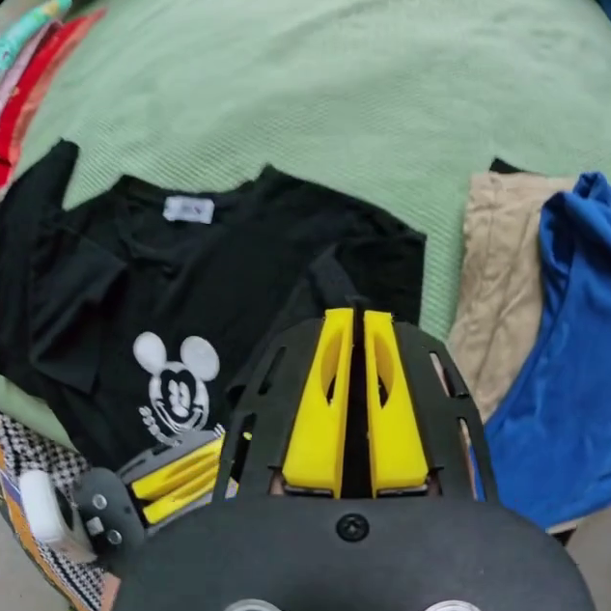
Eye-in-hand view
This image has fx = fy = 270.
Question: How far away from the viewer does point 173,291 sit?
(A) 18.5 in
(B) 28.7 in
(C) 44.5 in
(D) 11.9 in
Answer: (D)

Question: I want to know how far point 519,497 is from the camera.
(A) 5.5 in
(B) 0.9 in
(C) 1.7 in
(D) 3.0 in
Answer: (A)

Question: Under 22 in from the camera, point 299,114?
(A) No
(B) Yes
Answer: (B)

Question: Is distance camera to point 300,155 smaller than 6 in?
(A) Yes
(B) No
Answer: (B)

Question: Depth of point 325,218 from the viewer?
(A) 7.4 in
(B) 10.5 in
Answer: (B)

